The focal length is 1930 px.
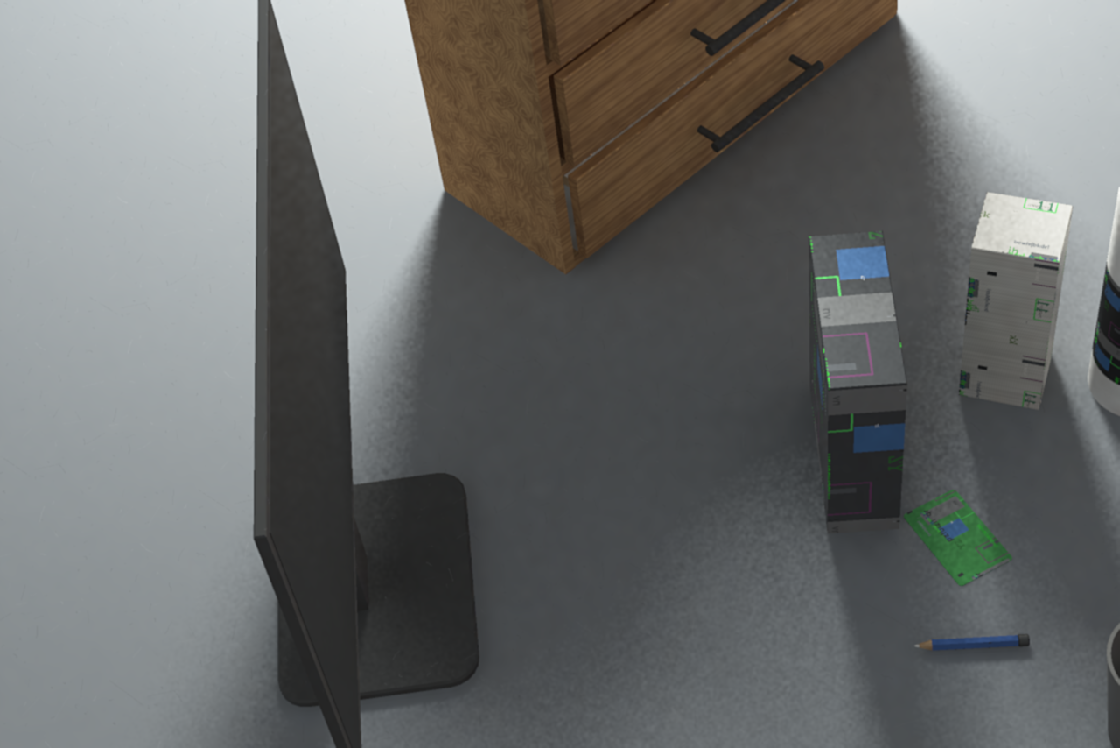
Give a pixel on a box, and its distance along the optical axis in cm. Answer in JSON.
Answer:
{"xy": [1013, 299], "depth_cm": 162.7}

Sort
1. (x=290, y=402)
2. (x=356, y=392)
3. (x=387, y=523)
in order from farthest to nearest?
(x=356, y=392)
(x=387, y=523)
(x=290, y=402)

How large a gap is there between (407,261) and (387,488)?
0.287 metres

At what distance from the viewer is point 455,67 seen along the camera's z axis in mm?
1799

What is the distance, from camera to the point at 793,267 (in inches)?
73.46

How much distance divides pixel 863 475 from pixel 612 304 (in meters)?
0.361

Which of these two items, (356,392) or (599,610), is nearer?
(599,610)

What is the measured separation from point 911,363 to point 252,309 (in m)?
0.642

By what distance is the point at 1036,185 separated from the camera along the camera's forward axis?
1902 millimetres

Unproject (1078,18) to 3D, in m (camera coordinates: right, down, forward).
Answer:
(0.551, -0.377, 2.049)

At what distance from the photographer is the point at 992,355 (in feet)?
5.544

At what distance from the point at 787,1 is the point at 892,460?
539 mm

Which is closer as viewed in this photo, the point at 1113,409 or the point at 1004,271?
the point at 1004,271

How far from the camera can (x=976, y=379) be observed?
1.722 metres

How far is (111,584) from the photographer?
1710mm

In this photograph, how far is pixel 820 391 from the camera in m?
1.616

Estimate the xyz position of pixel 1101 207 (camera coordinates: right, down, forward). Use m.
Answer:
(0.526, -0.162, 1.874)

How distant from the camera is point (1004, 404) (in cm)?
173.5
